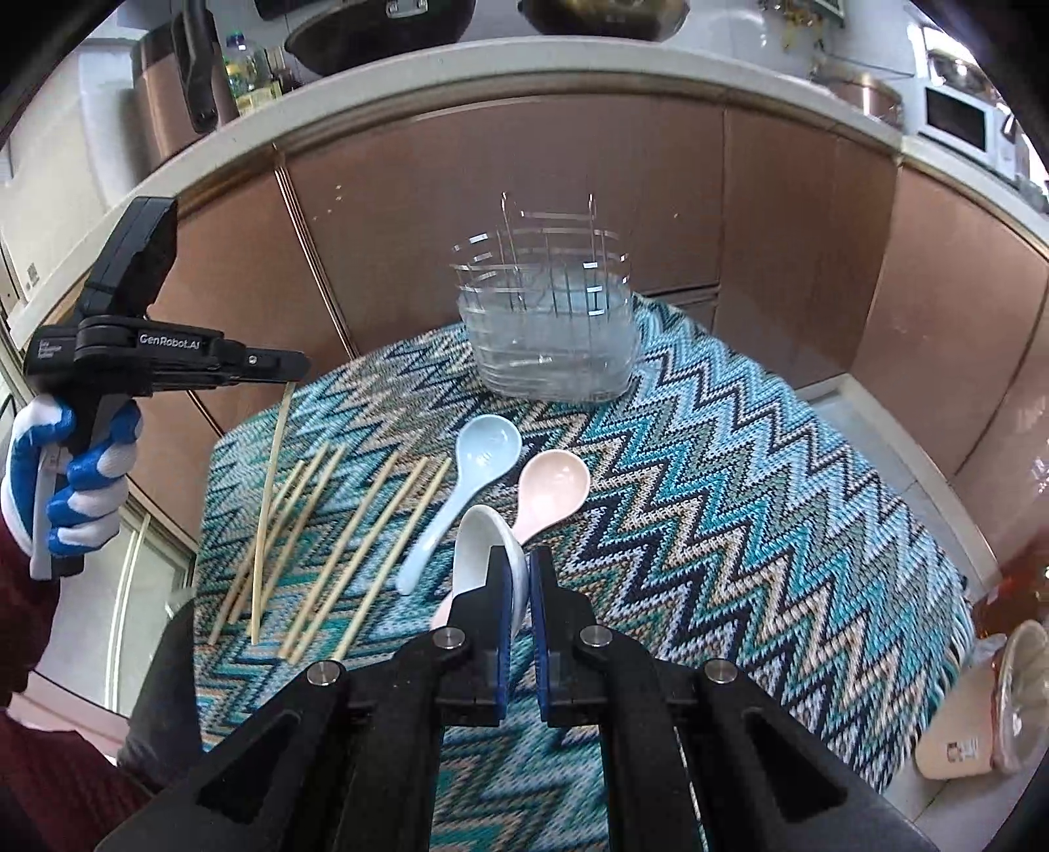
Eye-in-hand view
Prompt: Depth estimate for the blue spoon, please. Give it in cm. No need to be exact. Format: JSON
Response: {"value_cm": 30}

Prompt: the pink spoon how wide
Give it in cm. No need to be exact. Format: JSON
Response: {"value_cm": 5}

